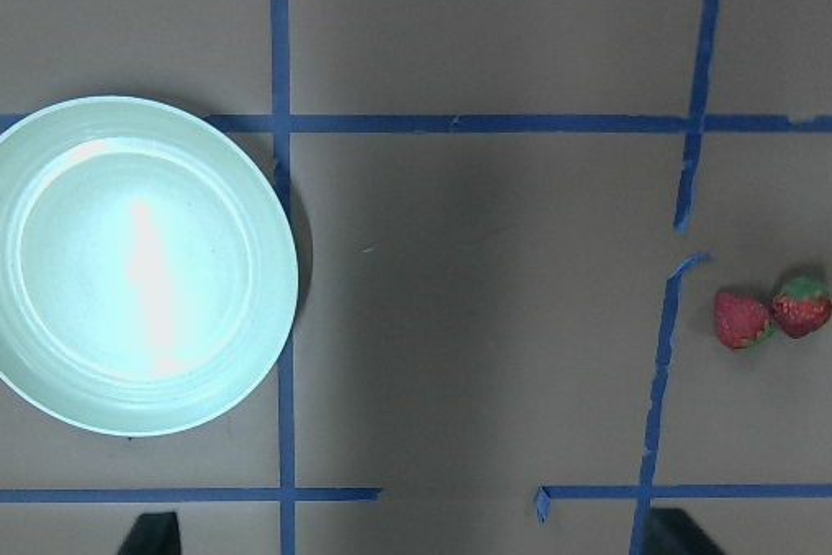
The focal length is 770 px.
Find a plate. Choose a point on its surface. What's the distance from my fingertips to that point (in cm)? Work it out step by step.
Where the fingertips would meet: at (409, 528), depth ~ 15.9 cm
Plate: at (123, 259), depth ~ 45.5 cm
Forward = object depth - fingertip depth = 45.5 - 15.9 = 29.6 cm
Right of the fingertips ~ -14.8 cm
Down from the fingertips ~ -8.8 cm
Straight-line distance = sqrt(forward**2 + right**2 + down**2) = sqrt(29.6**2 + (-14.8)**2 + (-8.8)**2) = 34.2 cm
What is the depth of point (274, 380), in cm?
48.4
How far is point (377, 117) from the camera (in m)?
0.439
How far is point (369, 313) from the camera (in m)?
0.472
